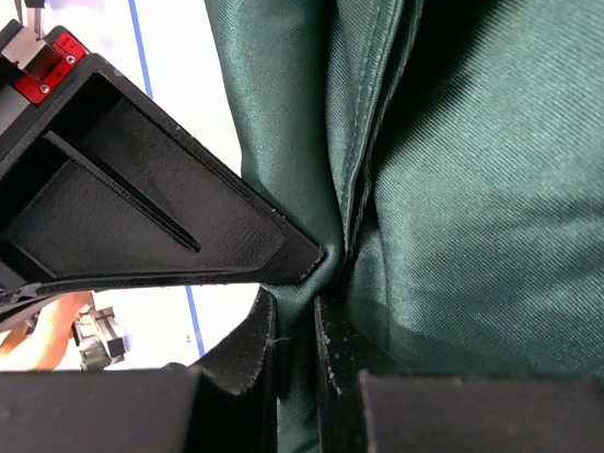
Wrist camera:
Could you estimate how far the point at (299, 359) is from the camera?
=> It's roughly 12.4 centimeters from the lens.
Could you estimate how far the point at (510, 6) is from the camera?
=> It's roughly 7.9 centimeters from the lens.
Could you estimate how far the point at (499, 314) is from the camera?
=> It's roughly 9.6 centimeters from the lens.
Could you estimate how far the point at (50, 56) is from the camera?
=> It's roughly 10.8 centimeters from the lens.
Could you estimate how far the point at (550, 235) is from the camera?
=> It's roughly 8.2 centimeters from the lens.
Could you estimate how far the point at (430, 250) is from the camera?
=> It's roughly 10.5 centimeters from the lens.
